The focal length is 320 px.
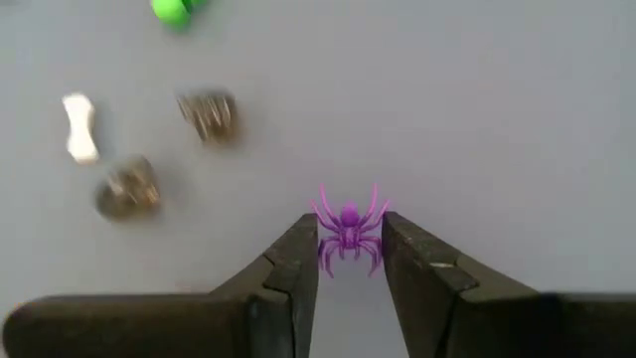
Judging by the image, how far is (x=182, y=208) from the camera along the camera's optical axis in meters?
0.129

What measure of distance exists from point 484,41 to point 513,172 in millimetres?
57

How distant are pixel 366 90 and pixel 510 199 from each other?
0.236 feet

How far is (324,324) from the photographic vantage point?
0.122 metres

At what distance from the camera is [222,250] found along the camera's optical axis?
0.415 feet

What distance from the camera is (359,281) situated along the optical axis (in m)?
0.124

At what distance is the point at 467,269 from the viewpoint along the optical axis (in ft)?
0.217

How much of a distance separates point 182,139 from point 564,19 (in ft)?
0.556

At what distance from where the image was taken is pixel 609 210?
0.125 meters

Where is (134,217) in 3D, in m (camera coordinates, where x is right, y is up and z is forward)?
(-0.070, -0.015, 0.124)

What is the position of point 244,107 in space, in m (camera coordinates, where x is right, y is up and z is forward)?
(-0.030, 0.030, 0.134)

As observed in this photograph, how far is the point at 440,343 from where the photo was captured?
0.214 feet

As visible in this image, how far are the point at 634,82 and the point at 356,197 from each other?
12.5cm

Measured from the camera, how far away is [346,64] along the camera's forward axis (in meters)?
0.135
